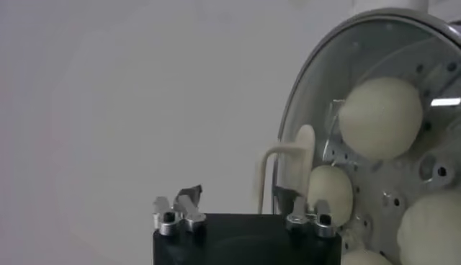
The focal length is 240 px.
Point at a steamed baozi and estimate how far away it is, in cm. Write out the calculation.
Pixel: (381, 117)
Opposite edges: (360, 154), (402, 80)
Size in the image = √((402 - 360)² + (154 - 80)²) = 85 px
Actual size ≈ 9.3 cm
Depth = focal length × actual size / size in the image = 240 × 9.3 / 85 = 26.3 cm
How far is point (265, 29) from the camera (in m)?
0.52
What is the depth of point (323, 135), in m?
0.34
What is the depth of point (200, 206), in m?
0.56
